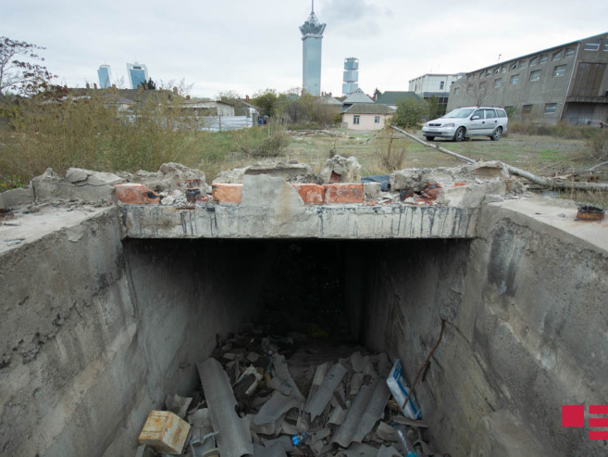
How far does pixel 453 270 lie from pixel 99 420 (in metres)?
3.00

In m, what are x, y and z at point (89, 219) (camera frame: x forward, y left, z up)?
(2.09, 1.44, 0.06)

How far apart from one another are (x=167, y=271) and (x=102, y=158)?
177 centimetres

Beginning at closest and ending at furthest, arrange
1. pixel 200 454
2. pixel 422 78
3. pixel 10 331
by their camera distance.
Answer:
pixel 10 331, pixel 200 454, pixel 422 78

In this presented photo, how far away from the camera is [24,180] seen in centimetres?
368

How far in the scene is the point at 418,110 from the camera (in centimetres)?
2350

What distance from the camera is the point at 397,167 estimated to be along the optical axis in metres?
5.50

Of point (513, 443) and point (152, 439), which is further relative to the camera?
point (152, 439)

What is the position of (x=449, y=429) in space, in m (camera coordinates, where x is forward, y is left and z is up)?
(2.75, -1.30, -1.79)

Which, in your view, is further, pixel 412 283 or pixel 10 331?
pixel 412 283

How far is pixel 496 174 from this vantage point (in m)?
2.90

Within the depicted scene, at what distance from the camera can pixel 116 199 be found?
8.10ft

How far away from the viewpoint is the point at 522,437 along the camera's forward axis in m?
1.86

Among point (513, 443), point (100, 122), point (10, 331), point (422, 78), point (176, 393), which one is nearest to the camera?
point (10, 331)

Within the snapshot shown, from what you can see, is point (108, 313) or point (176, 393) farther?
point (176, 393)

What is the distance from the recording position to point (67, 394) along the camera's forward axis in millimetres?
1866

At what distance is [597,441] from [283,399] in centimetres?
295

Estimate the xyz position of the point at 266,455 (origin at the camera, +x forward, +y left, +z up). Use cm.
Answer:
(300, 36, -220)

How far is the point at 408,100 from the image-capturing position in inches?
918

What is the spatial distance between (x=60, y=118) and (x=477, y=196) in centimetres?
450

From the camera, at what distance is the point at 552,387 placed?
1676mm

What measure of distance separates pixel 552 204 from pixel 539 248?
0.68 m

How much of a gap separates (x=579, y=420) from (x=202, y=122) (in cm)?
534
